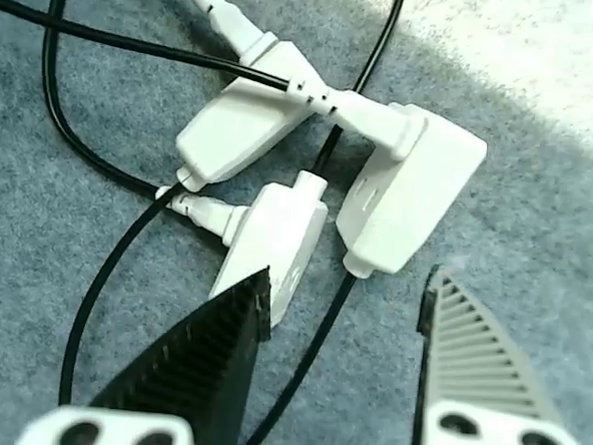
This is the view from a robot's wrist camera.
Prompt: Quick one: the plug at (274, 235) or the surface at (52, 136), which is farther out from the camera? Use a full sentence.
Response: Depth comparison of the surface at (52, 136) and the plug at (274, 235): the farther is the surface at (52, 136).

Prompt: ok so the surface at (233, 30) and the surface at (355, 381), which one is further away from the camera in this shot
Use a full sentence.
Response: Out of the surface at (233, 30) and the surface at (355, 381), the one further from the camera is the surface at (355, 381).

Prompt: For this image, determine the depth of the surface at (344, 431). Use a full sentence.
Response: Looking through the camera, the surface at (344, 431) is about 16.8 cm away.

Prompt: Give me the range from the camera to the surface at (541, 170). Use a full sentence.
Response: From the lens, the surface at (541, 170) is about 15.2 cm away.

